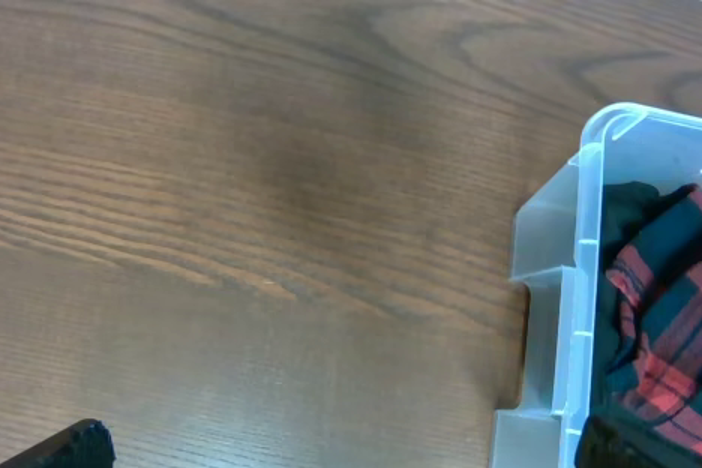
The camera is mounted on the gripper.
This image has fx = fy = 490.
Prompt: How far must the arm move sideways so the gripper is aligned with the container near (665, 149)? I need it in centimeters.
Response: Right 20 centimeters

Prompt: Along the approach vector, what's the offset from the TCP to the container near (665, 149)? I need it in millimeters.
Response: 226 millimeters

